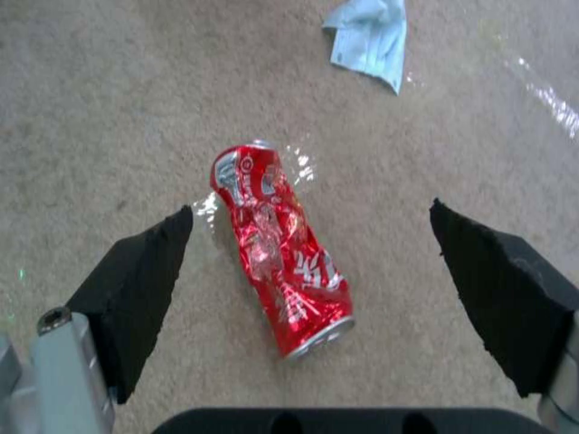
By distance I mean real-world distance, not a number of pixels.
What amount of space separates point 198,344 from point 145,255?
0.145 m

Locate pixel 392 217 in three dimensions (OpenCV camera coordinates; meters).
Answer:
(0.100, -0.001, 0.289)

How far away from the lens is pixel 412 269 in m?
0.273

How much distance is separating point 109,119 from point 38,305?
12.8 cm

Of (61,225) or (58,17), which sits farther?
(58,17)

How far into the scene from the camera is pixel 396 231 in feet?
0.933

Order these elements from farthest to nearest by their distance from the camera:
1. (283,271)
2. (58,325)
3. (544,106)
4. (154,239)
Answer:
(544,106) > (283,271) > (154,239) > (58,325)

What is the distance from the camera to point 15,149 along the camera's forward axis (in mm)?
241

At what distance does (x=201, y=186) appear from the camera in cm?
25.9

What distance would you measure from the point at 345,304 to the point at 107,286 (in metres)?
0.158

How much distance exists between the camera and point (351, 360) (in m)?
0.233

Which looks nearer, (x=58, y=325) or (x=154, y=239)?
(x=58, y=325)

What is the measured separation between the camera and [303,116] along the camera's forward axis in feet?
1.024

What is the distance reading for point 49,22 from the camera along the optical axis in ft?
0.947

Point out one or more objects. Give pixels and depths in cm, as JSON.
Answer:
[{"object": "red soda can", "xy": [278, 247], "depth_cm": 21.3}]

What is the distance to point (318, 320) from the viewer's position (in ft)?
0.633

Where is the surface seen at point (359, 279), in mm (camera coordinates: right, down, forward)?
(61, 41, 259)
